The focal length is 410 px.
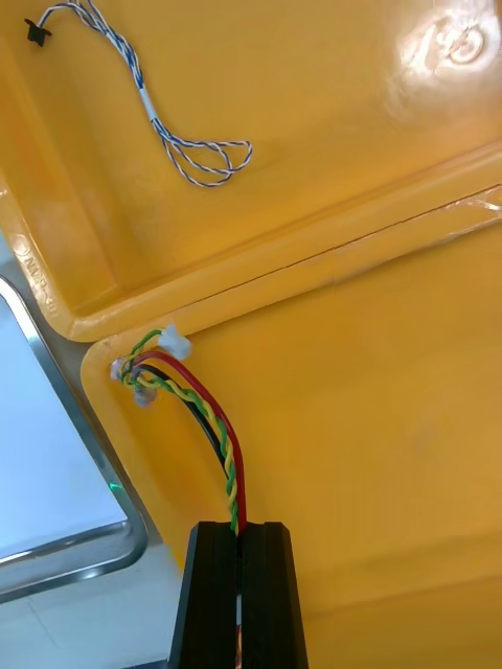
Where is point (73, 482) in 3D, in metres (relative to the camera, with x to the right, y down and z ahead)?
(-0.141, 0.124, 0.344)

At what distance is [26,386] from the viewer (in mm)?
326

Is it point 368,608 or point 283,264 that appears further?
point 368,608

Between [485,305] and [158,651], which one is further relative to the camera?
[158,651]

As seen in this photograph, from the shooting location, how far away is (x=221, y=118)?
25.8 cm

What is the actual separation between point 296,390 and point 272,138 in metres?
0.170

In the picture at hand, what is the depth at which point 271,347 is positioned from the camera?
0.293m

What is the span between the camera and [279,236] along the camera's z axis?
0.214 meters

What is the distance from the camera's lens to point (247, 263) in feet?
0.713

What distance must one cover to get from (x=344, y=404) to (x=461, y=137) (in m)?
0.186

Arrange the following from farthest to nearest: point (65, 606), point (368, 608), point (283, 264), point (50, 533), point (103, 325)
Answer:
point (65, 606) > point (50, 533) > point (368, 608) > point (103, 325) > point (283, 264)

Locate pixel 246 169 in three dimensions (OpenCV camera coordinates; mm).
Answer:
(3, -106, 265)

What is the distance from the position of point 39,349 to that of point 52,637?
310mm

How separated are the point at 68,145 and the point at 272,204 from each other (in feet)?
0.467

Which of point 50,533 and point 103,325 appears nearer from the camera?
point 103,325

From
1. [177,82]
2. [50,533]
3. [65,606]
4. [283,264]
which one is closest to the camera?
[283,264]

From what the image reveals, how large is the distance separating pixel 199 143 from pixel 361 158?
102 mm

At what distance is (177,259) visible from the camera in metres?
0.286

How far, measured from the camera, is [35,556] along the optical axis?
1.190 feet

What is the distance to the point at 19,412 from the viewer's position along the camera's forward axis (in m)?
0.333

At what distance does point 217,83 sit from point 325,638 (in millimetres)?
415

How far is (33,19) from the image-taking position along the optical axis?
256 millimetres

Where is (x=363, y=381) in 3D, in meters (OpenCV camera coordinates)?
(0.086, 0.033, 0.291)
